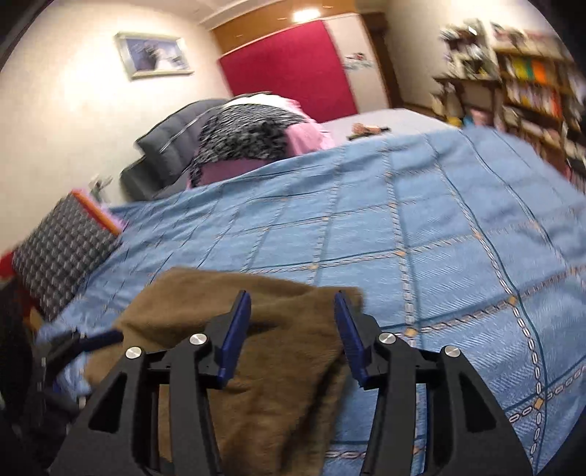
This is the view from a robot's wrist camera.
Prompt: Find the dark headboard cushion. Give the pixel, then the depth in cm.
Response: (172, 147), 139.0 centimetres

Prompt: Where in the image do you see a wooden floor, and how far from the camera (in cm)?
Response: Can't see any wooden floor

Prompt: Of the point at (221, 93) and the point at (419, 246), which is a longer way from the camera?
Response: The point at (221, 93)

